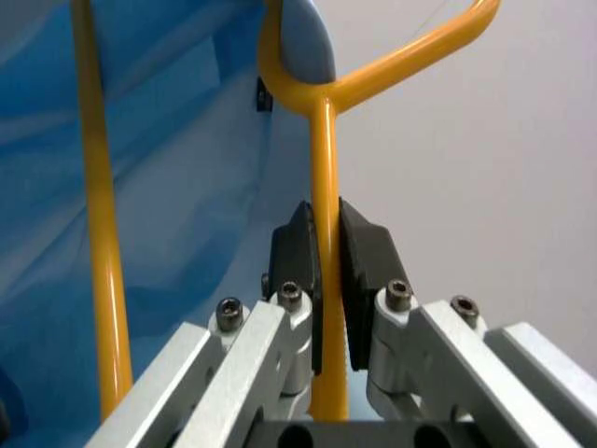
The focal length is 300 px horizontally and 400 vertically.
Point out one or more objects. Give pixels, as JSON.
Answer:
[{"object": "orange hanger", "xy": [325, 160]}]

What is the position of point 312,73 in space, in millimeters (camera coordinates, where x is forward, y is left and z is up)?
(138, -8, 52)

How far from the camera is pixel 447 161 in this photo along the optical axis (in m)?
0.532

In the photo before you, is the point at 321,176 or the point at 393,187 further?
the point at 393,187

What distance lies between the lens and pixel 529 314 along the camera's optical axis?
18.95 inches

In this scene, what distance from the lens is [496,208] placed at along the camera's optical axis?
1.666 ft

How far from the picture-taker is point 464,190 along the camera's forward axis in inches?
20.60

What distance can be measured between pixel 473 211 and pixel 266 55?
0.494m

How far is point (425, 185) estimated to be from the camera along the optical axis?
0.538 m

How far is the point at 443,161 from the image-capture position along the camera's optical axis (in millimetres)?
534

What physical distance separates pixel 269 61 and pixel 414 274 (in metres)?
0.459

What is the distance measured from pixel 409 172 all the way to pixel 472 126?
11.9 centimetres

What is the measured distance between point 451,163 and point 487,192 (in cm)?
6.9

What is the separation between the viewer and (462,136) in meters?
0.527

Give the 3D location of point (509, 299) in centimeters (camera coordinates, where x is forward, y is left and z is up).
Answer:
(49.5, -35.4, -9.2)

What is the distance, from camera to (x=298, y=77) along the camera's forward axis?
0.465 ft

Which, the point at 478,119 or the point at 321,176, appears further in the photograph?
the point at 478,119
